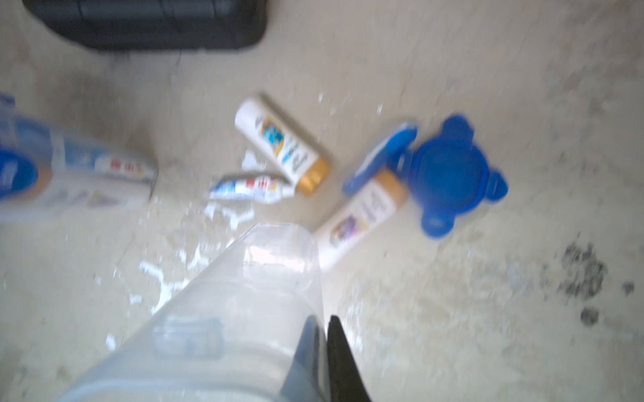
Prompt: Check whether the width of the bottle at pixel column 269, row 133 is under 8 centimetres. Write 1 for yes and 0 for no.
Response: 1

